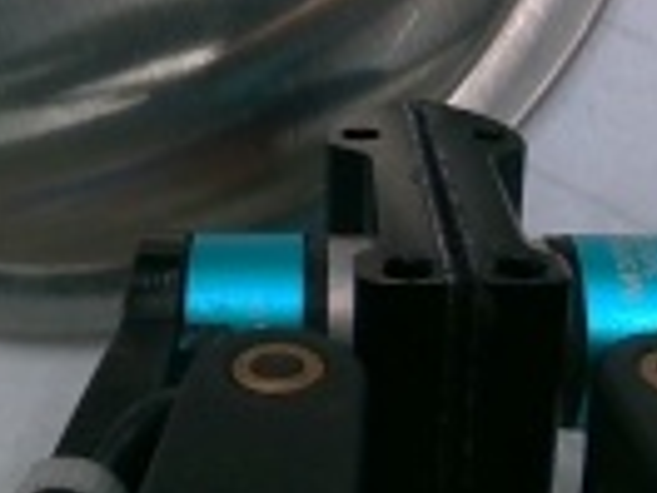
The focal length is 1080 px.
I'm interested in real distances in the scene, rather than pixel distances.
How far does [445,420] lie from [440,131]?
29 millimetres

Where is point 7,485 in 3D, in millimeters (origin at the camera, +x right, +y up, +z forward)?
(-39, -28, 132)

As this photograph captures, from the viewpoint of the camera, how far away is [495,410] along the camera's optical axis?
0.078 meters

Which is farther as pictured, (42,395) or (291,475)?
(42,395)

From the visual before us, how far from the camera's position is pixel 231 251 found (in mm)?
85

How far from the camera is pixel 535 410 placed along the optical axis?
0.078m

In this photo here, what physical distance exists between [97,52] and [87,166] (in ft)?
0.045

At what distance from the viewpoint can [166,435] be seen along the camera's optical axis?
0.214 feet

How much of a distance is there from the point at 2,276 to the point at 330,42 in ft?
0.157

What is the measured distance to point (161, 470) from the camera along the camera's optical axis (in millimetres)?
62

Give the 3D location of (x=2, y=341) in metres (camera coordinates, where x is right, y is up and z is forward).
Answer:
(-0.040, -0.011, 0.133)

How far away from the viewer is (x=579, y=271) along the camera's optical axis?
0.270 feet

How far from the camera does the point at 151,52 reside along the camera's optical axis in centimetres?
12.7

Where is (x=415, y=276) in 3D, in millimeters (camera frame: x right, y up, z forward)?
(6, -2, 81)

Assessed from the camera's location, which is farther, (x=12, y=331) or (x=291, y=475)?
(x=12, y=331)

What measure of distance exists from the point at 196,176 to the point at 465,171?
4.6 centimetres

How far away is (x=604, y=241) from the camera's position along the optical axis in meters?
0.085

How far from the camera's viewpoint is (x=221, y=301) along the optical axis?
0.269 feet

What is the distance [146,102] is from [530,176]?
4.6 cm

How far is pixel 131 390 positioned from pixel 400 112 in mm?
43
